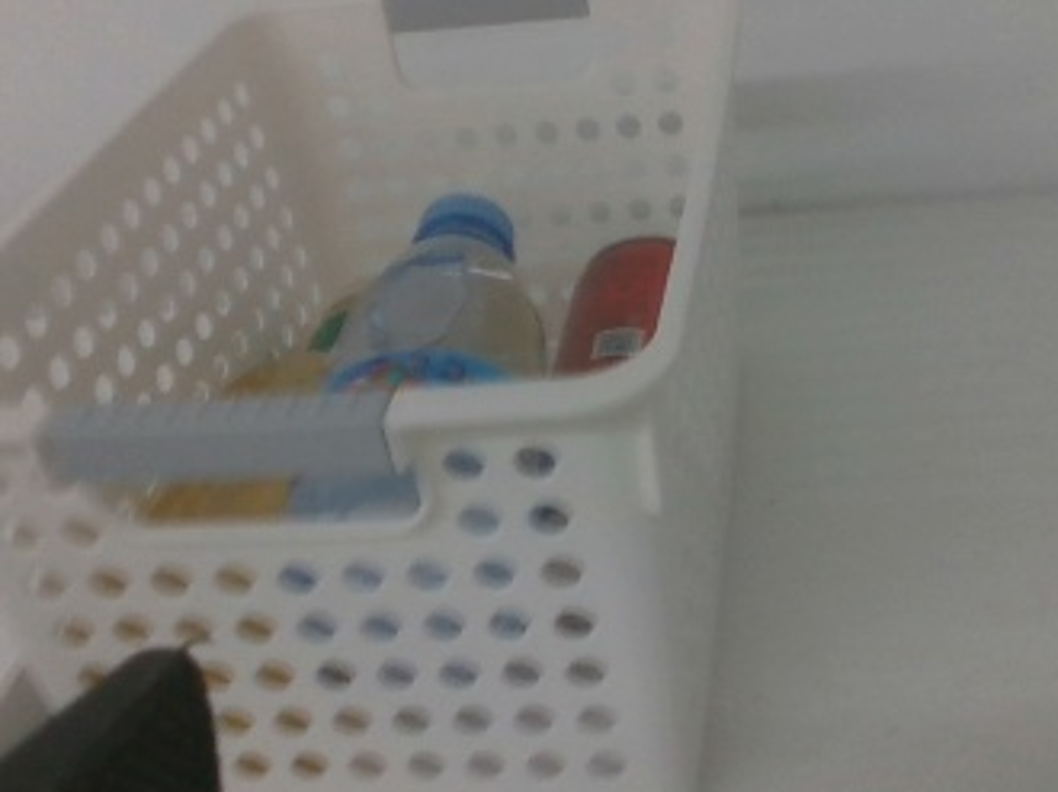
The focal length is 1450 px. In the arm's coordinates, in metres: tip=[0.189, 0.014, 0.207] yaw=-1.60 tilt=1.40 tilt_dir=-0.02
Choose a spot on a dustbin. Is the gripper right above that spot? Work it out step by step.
Dustbin: pixel (553, 572)
Spot straight below the gripper: below the image
Error right in the image ≈ -0.029 m
Error up in the image ≈ 0.153 m
Image right, in the arm's axes = (cos(yaw), sin(yaw)) = (cos(-1.60), sin(-1.60)) = (-0.029, -1.000)
Image up, in the arm's axes = (-sin(yaw), cos(yaw)) = (1.000, -0.029)
Move = error right × image right + error up × image up = -0.029 × (-0.029, -1.000) + 0.153 × (1.000, -0.029) = (0.154, 0.025) m
Goal = tip + move = (0.189, 0.014) + (0.154, 0.025) = (0.343, 0.039) m
Length of the move = √(0.154² + 0.025²) = 0.156 m
Lined up (within 0.02 m)? 0.156 ≥ 0.02, so no
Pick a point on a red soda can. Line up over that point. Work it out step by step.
Red soda can: pixel (620, 303)
Spot straight below the gripper: below the image
Error right in the image ≈ -0.015 m
Error up in the image ≈ 0.323 m
Image right, in the arm's axes = (cos(yaw), sin(yaw)) = (cos(-1.60), sin(-1.60)) = (-0.029, -1.000)
Image up, in the arm's axes = (-sin(yaw), cos(yaw)) = (1.000, -0.029)
Move = error right × image right + error up × image up = -0.015 × (-0.029, -1.000) + 0.323 × (1.000, -0.029) = (0.323, 0.006) m
Goal = tip + move = (0.189, 0.014) + (0.323, 0.006) = (0.512, 0.020) m
Length of the move = √(0.323² + 0.006²) = 0.323 m
Already lined up (within 0.02 m)? 0.323 ≥ 0.02, so no
